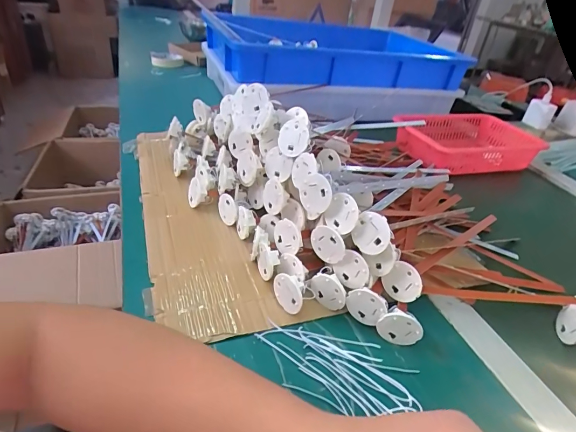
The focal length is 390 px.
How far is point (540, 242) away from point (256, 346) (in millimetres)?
555

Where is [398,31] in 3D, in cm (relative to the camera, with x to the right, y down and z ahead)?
(30.8, -51.3, 107.3)

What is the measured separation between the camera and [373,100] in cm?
78.1

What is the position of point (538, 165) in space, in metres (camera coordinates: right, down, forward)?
(0.474, -0.096, 0.732)

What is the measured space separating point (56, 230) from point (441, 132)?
1.057 meters

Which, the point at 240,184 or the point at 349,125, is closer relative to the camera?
the point at 240,184

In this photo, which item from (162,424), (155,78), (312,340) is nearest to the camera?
(162,424)

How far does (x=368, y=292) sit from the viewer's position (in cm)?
34.4

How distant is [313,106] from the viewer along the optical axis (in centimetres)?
73.9

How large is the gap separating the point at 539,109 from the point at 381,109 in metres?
0.314

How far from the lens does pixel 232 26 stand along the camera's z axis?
2.519 ft

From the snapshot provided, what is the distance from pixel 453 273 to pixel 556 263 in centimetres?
34.0

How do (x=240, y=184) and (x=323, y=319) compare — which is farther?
(x=240, y=184)

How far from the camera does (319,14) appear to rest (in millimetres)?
1252

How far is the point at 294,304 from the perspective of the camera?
354 millimetres

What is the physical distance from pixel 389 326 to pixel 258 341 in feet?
0.384

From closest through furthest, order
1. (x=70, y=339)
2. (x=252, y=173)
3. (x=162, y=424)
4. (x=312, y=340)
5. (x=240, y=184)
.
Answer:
1. (x=162, y=424)
2. (x=70, y=339)
3. (x=312, y=340)
4. (x=252, y=173)
5. (x=240, y=184)

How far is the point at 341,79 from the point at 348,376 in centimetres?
60.5

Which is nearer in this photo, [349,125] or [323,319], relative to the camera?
[323,319]

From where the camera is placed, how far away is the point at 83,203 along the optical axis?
1.152 m

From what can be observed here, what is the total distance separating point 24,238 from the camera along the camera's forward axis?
1062 mm

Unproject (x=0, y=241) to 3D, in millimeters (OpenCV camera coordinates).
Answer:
(-783, 68, 1053)

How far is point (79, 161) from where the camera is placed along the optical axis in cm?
140.9
